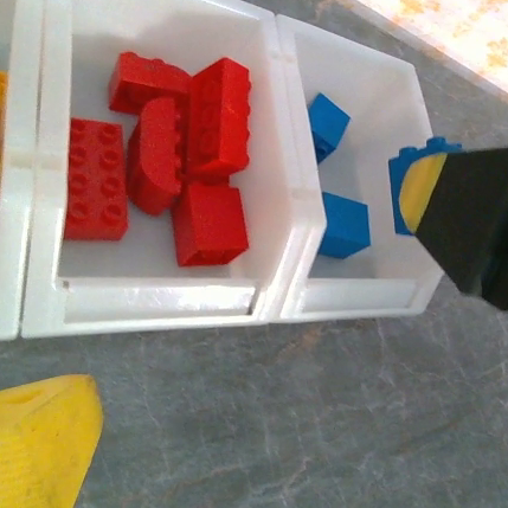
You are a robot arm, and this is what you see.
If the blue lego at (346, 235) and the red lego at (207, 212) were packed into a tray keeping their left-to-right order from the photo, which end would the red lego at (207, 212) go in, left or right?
left

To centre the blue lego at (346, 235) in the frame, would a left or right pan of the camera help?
right

